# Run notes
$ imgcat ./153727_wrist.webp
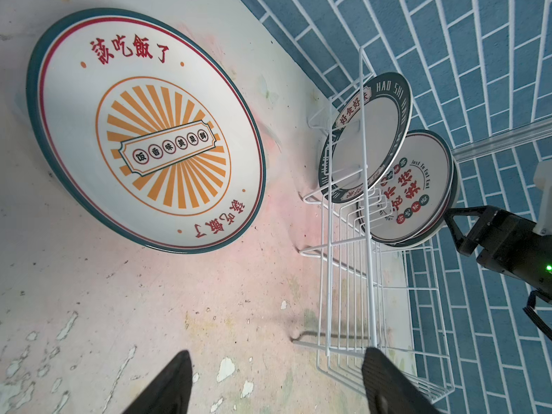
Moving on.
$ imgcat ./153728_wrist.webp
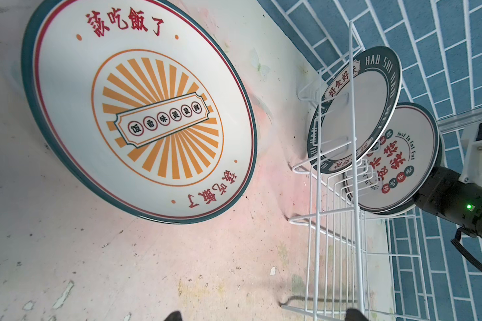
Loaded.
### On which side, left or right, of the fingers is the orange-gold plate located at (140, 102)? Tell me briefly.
left

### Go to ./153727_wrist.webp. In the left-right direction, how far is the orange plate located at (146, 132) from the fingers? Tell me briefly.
Around 11.7 centimeters to the left.

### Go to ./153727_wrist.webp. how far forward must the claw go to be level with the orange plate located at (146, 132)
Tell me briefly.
16.9 centimeters from the fingertips.

